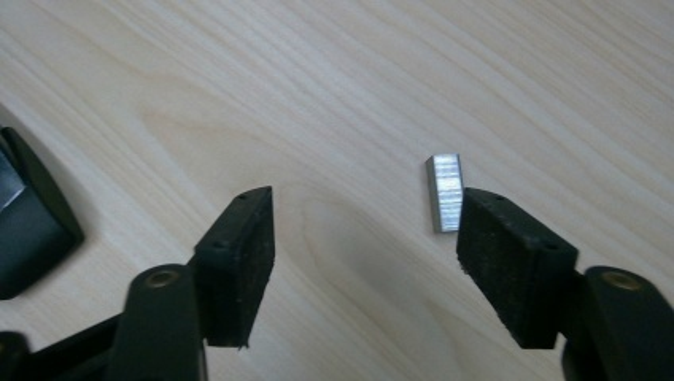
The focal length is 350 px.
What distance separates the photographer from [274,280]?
151 mm

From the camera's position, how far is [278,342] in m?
0.15

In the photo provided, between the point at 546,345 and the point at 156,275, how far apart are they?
8.1cm

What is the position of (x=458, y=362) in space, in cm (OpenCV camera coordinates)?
(5.2, 7.4, 14.6)

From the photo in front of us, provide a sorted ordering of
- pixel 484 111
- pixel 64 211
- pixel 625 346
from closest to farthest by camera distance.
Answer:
pixel 625 346 → pixel 64 211 → pixel 484 111

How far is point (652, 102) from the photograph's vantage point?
0.17 meters

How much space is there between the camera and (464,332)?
0.488 ft

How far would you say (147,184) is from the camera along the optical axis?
15.7cm

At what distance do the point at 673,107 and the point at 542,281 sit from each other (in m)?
0.17

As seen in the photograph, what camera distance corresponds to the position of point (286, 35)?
0.568ft

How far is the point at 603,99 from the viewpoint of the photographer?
172 mm

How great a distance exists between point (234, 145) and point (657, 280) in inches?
7.98

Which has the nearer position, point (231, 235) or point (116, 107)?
point (231, 235)

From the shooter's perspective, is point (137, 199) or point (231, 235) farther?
point (137, 199)

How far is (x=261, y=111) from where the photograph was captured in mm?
165

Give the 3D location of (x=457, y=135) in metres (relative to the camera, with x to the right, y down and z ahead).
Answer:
(0.058, -0.026, 0.166)

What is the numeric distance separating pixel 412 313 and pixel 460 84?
0.367ft
